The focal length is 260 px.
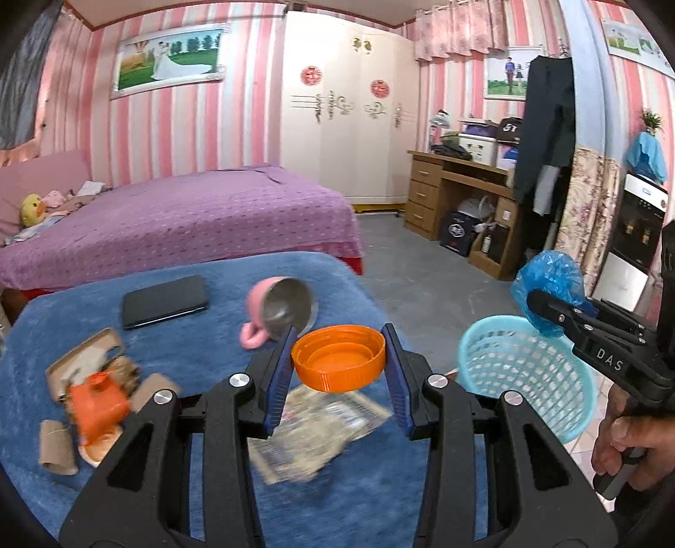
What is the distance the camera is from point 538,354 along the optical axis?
0.336m

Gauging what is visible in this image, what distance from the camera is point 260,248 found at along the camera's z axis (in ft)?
3.292

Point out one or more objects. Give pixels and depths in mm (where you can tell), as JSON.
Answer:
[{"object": "tipped pink mug", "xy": [279, 308], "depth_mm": 338}, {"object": "orange plastic lid", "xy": [338, 361], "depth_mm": 105}, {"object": "dark phone", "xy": [165, 302], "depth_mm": 332}, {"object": "printed wrapper", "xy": [312, 426], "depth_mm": 195}, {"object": "light blue mesh basket", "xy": [527, 375]}]

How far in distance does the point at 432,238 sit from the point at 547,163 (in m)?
1.214

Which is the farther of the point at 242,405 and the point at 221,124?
the point at 221,124

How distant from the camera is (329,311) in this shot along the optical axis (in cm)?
36.4

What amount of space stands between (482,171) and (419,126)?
135.2 centimetres

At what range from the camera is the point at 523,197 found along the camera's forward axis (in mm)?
1148

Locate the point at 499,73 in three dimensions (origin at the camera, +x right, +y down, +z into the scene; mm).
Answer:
(1434, -1726, 1462)

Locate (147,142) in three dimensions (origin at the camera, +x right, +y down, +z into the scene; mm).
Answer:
(-1983, -1315, 1946)

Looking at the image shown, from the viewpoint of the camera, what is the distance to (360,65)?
2.002 meters

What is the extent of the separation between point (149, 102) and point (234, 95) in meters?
0.960

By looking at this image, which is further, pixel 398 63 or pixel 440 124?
pixel 398 63

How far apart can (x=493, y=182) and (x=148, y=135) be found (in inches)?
124.93

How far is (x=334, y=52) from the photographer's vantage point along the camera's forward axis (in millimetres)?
1846

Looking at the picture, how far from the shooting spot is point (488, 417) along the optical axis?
0.188 feet

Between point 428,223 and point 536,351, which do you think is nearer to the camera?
point 536,351

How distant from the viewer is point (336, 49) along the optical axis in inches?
72.30
